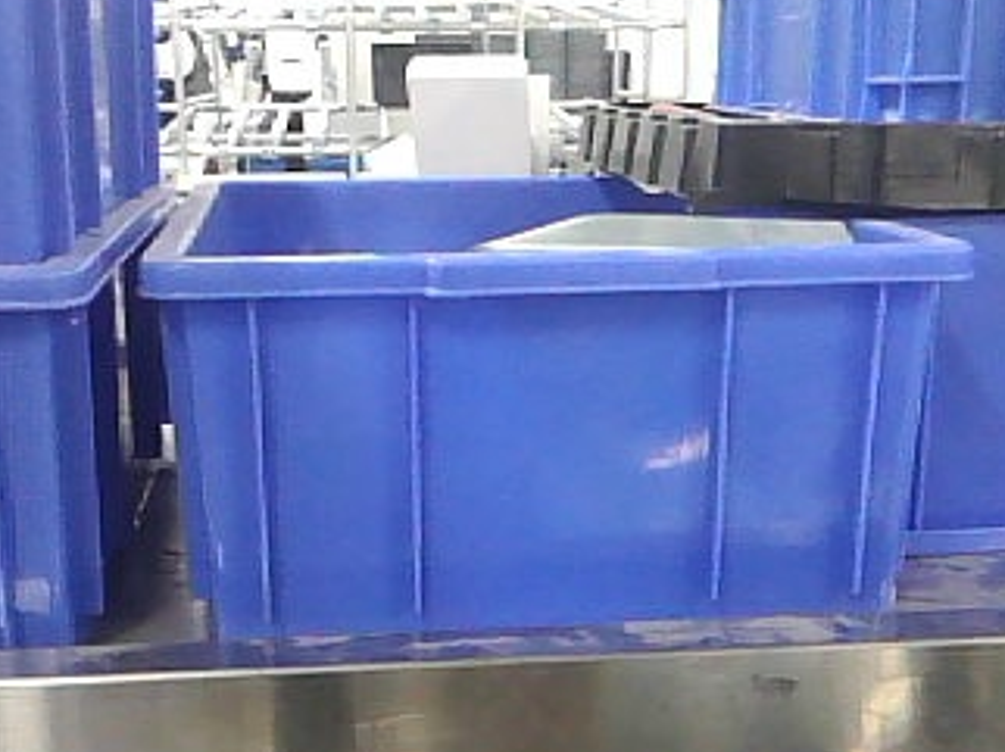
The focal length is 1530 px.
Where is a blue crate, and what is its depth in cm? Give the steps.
Pixel: (444, 432)
Edges: (173, 407), (916, 407)
Span in the image = 916 - 173 = 743 px
Real span ≈ 31.2 cm
Depth = focal length · real span / span in the image = 1530 · 31.2 / 743 = 64.2 cm
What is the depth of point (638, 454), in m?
0.651
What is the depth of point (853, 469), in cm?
66.0
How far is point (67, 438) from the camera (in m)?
0.628
